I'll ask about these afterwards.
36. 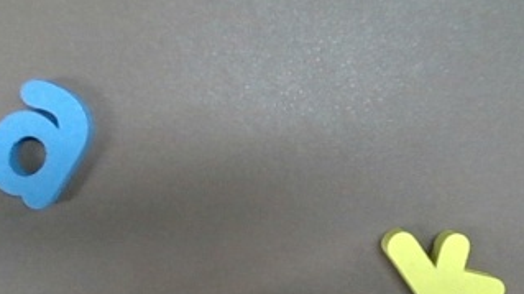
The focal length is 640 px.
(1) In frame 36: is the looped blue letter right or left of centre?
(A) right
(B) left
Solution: (B) left
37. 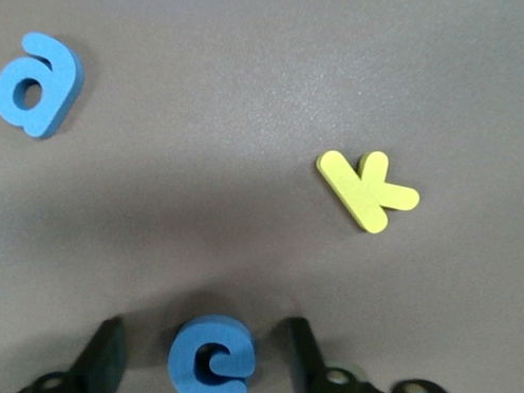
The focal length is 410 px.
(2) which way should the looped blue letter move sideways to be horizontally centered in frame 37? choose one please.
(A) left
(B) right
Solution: (B) right
